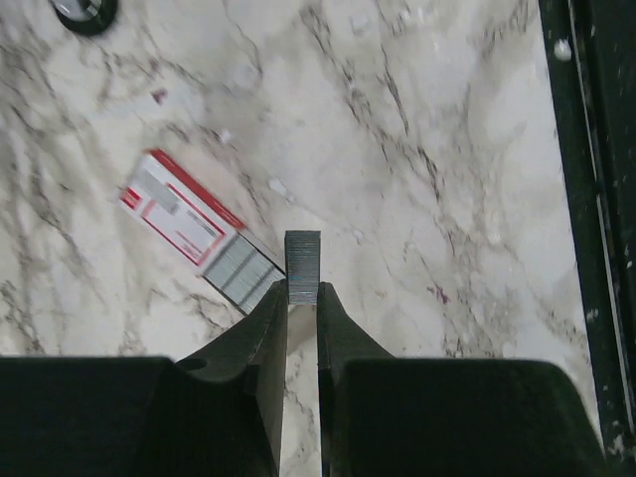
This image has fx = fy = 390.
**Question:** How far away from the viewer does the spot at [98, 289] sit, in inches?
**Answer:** 9.9 in.

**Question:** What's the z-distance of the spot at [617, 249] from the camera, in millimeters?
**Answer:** 212 mm.

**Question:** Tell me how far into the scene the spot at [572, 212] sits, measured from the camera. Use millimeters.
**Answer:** 212 mm.

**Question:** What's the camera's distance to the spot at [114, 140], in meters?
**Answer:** 0.233 m.

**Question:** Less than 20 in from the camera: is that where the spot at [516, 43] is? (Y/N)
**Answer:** Y.

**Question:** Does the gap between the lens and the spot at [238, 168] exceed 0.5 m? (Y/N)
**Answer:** N.

